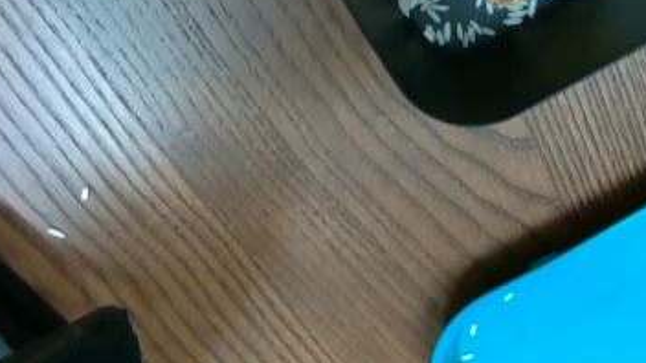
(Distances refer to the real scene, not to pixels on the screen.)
What is the Euclidean distance between the spot at (30, 90) and the spot at (551, 268)? A rough figure will do. 196 mm.
How far does the spot at (551, 268) lie from the point of view of this shot? A rough figure will do. 225 mm.
From this vantage point, how far off is the spot at (338, 52)? A rough figure will do. 199 mm.
Quick sanity check: the spot at (558, 15) more than 90 mm out from the camera? Yes.
I'm checking: the spot at (382, 286) further than 300 mm from the camera? No.
